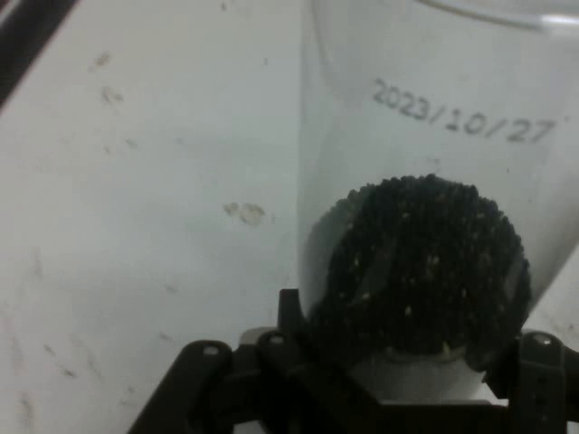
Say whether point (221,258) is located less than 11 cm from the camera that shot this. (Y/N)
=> N
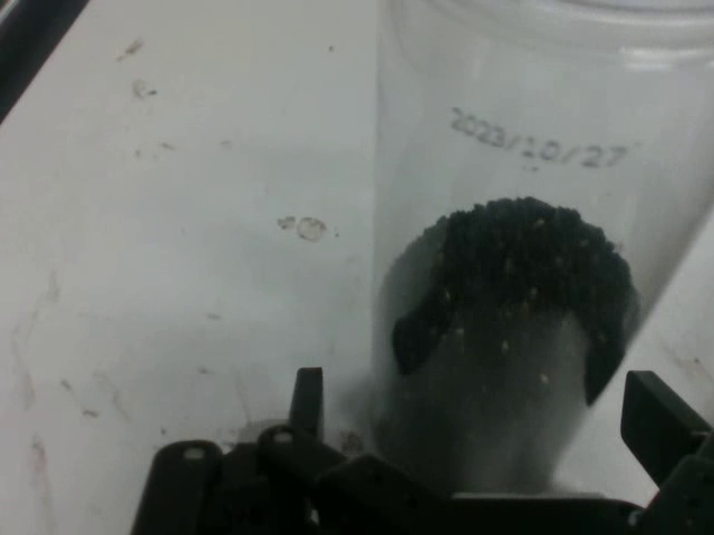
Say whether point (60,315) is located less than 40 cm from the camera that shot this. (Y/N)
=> Y
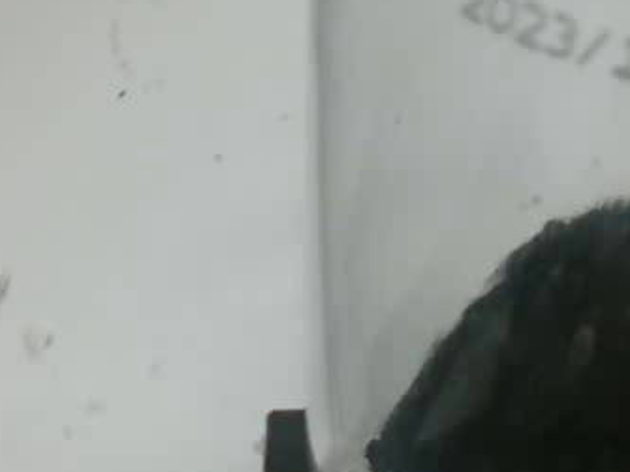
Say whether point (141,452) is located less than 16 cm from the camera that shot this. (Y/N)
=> N
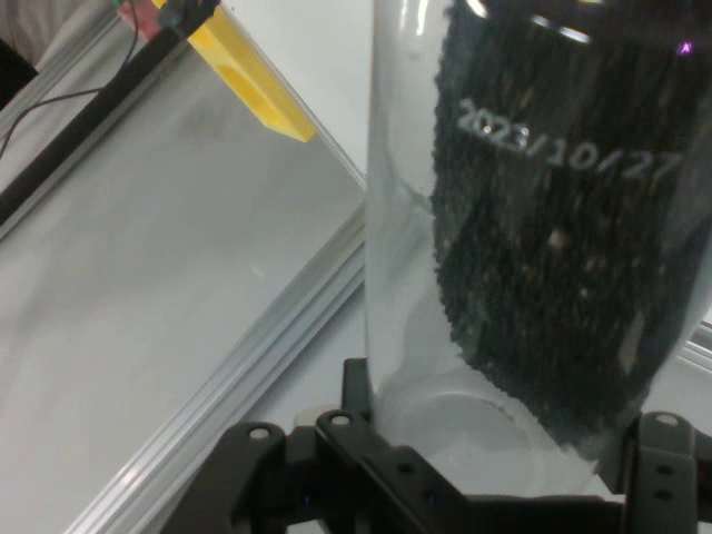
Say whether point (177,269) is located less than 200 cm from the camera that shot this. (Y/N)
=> Y
